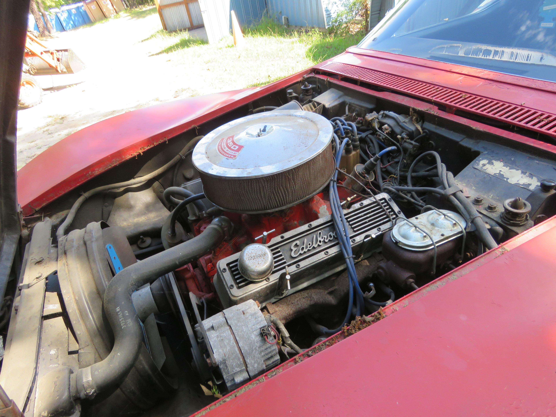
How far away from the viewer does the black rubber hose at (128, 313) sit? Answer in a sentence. It's 27.7 inches away.
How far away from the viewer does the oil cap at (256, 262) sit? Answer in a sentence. It's 27.6 inches away.
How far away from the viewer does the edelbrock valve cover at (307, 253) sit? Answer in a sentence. It's 30.2 inches away.
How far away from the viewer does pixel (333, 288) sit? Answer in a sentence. It's 31.4 inches away.
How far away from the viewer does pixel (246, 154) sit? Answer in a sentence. It's 30.5 inches away.
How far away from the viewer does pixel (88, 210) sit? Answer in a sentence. It's 43.1 inches away.
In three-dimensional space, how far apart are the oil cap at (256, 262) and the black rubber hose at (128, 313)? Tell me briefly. Approximately 9.8 inches.
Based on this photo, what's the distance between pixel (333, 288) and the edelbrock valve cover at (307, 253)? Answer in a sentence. The distance is about 3.9 inches.
